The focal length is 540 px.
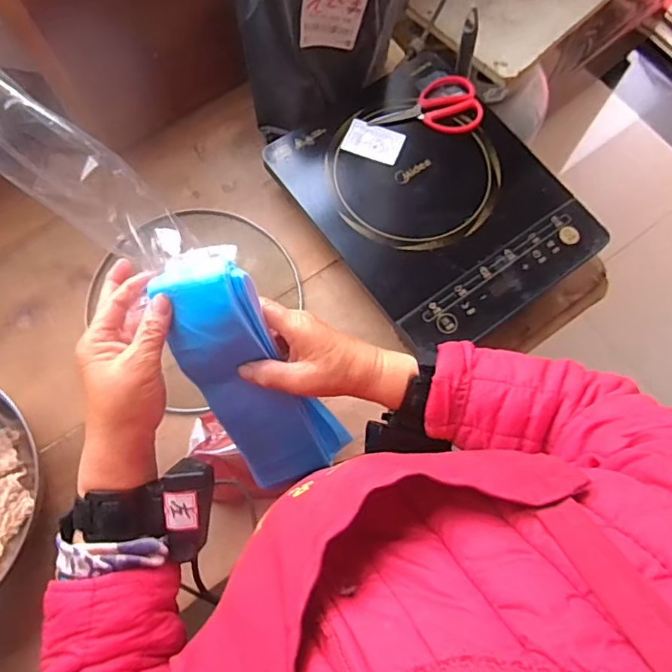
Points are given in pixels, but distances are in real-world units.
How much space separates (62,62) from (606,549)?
2.309 feet

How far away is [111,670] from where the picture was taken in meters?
0.35

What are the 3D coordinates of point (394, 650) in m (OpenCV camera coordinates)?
(0.022, 0.119, 0.205)

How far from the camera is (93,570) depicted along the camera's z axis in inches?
14.28

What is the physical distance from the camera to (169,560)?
1.287 feet

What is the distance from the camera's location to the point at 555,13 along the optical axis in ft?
2.90

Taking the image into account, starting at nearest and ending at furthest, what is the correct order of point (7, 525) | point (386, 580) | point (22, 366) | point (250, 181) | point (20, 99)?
1. point (386, 580)
2. point (20, 99)
3. point (7, 525)
4. point (22, 366)
5. point (250, 181)

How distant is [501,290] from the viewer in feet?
2.04

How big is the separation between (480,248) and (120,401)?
0.44 m

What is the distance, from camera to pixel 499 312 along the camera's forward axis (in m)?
0.61

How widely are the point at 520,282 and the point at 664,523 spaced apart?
1.444 feet

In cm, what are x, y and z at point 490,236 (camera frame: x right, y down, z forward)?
(18.3, -11.8, 64.6)

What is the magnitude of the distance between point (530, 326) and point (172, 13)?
57.4 centimetres

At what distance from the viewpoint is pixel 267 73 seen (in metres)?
0.66

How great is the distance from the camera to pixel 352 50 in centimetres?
67.8

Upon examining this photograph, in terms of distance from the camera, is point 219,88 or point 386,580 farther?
point 219,88

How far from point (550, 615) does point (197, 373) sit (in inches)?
11.71

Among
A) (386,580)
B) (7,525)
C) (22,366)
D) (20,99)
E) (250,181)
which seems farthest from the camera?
(250,181)

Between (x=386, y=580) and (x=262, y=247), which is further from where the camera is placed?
(x=262, y=247)

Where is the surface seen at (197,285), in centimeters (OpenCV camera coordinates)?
(-9.8, -3.6, 38.6)

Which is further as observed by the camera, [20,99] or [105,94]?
[105,94]

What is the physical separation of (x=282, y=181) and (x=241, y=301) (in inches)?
12.77

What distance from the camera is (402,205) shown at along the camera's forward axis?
0.66 meters
